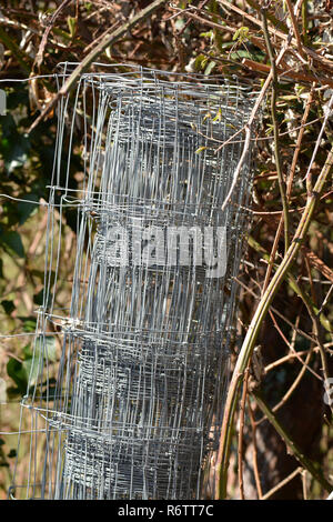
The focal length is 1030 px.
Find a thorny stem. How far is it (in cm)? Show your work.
Pixel: (276, 131)
Edges: (263, 9), (285, 251)
Size in pixels = √((285 − 263)² + (251 − 9)²) = 243 px
True size ≈ 28.0 cm
Distance from the camera = focal length × true size ÷ size in pixels = 1030 × 28.0 ÷ 243 = 118.7 cm
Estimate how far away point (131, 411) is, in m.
1.283
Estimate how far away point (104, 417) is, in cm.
128.6
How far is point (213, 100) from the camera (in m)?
1.296
